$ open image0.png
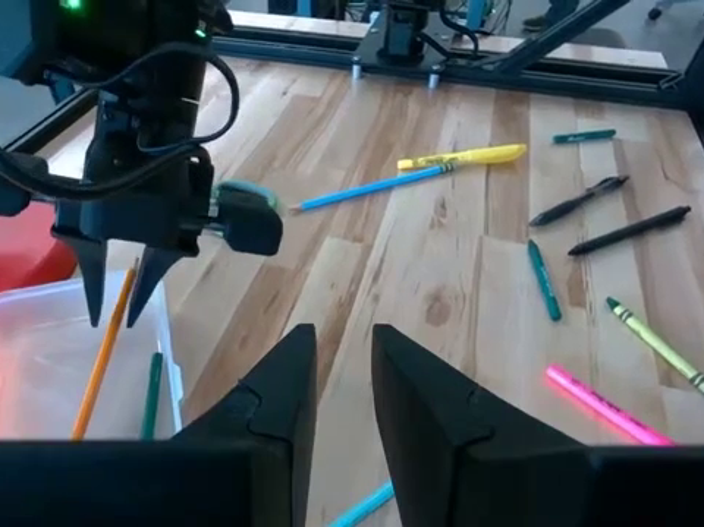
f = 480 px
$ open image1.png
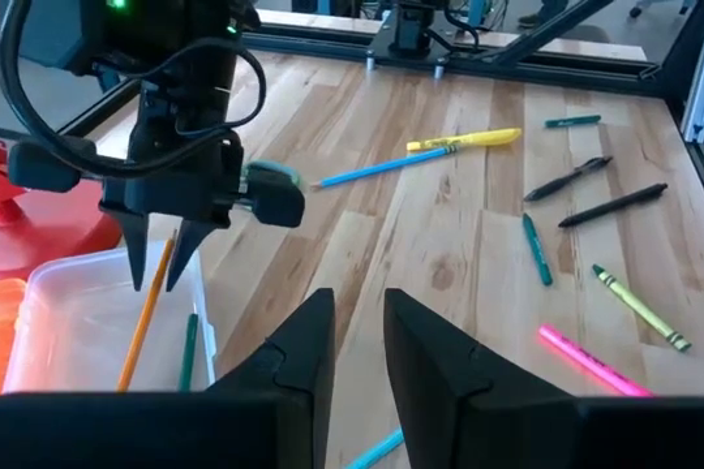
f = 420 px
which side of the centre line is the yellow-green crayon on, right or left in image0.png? right
